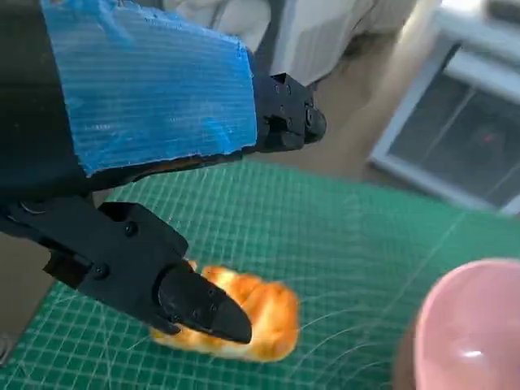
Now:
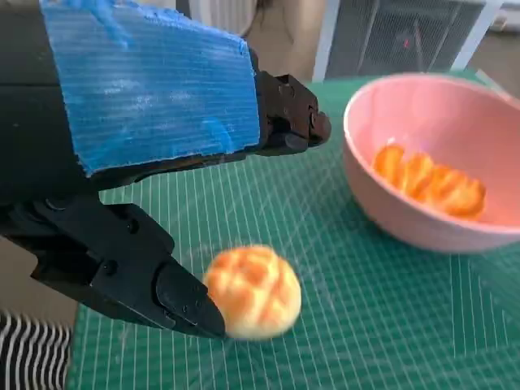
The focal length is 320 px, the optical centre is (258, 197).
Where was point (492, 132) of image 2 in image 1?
out of view
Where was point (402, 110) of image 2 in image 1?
[499, 289]
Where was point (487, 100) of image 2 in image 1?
out of view
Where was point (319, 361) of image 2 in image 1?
out of view
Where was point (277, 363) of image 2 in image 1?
out of view
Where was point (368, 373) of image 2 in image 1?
out of view
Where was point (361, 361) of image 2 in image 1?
out of view
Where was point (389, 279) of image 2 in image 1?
out of view
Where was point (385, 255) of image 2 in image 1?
out of view
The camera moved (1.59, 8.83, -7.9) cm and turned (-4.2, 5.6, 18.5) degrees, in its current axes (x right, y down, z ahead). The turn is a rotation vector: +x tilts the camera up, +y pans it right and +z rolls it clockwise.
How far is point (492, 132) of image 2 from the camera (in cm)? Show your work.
Same point in image 1: out of view, so can't triangulate
Depth ~ 31.6 cm
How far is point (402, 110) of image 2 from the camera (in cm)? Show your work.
Same point in image 1: (499, 289)
Lens distortion: small
With the camera's turn undone = (499, 289) rotated by (4.2, -5.6, -18.5) degrees = (463, 189)
Disparity in y = 189 - 110 = 79 px
Pixels from centre = 189 - 197 = -8 px
Depth = (focal length * move down - pixels from centre * move ahead) / disparity = (320 * 8.83 - (-8) * (-7.9)) / 79 = (2825.6 - 63.2) / 79 = 2762.4 / 79 = 35.0 cm
